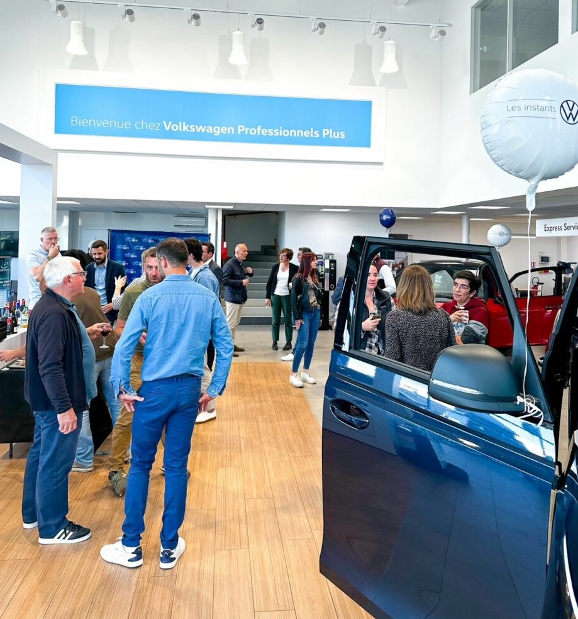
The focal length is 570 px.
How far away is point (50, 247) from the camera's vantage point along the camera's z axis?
497 cm

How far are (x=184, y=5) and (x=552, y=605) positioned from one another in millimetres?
10701

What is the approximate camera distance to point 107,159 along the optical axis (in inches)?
376

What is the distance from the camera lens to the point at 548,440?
1.23 m

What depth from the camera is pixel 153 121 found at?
951 cm

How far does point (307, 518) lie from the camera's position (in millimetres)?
3101

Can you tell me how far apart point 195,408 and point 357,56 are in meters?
8.96

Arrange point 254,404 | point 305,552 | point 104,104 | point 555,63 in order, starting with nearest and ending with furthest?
point 305,552 < point 254,404 < point 555,63 < point 104,104

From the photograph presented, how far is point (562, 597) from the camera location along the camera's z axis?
3.55 ft

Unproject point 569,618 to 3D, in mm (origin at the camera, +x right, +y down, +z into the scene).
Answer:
(502, 553, 1028)

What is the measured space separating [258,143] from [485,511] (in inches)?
358

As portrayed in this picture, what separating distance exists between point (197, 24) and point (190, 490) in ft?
25.6

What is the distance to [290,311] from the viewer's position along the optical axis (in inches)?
322

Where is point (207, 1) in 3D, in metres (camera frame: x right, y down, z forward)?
(-1.39, -5.28, 9.85)

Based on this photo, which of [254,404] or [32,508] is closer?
[32,508]

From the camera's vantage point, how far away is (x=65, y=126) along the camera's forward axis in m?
9.36

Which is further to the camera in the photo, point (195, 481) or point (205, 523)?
point (195, 481)

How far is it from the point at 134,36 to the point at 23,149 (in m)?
5.67

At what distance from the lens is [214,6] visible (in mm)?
9847

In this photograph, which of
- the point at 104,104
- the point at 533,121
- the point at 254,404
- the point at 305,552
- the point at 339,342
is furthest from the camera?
the point at 104,104

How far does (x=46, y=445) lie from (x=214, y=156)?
25.3ft

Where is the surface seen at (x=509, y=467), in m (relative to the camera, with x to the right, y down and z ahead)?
(0.48, 0.35, 1.26)
